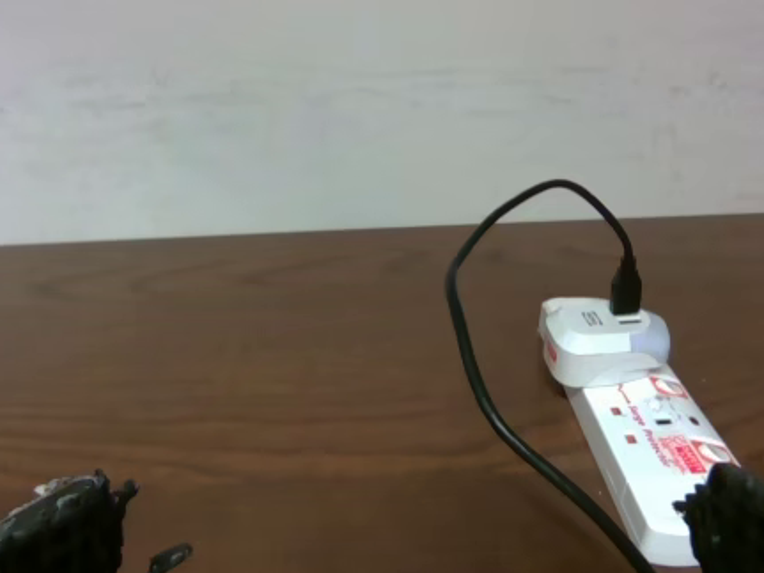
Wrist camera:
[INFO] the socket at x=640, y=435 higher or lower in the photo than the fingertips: higher
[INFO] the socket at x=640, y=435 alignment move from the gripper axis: 12.9 cm right, then 11.2 cm down
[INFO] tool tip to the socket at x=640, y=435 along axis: 17.9 cm
